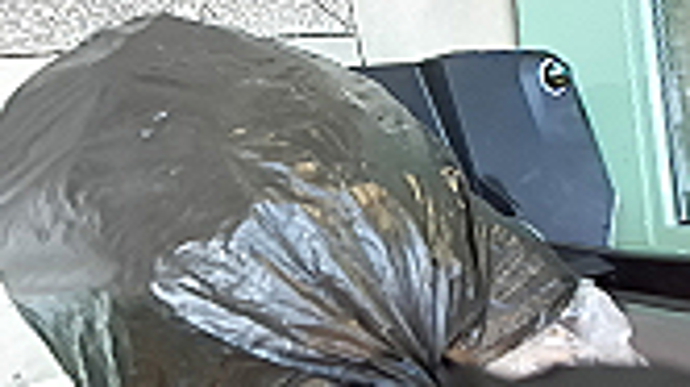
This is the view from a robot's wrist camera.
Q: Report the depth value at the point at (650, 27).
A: around 76.1 centimeters
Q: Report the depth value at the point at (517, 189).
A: around 53.9 centimeters
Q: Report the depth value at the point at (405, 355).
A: around 11.4 centimeters
